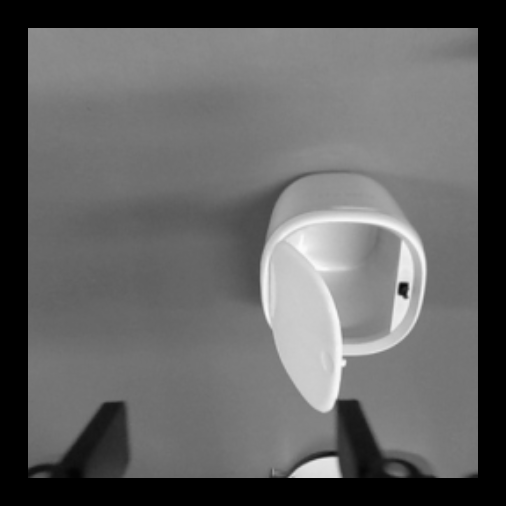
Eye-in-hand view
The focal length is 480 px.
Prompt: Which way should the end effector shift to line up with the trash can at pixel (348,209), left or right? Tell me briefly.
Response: Should be right.

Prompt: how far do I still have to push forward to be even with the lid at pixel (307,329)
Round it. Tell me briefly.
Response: It's 8 inches.

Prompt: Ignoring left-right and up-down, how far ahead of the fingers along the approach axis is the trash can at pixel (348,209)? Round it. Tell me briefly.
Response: Close to 9 inches.

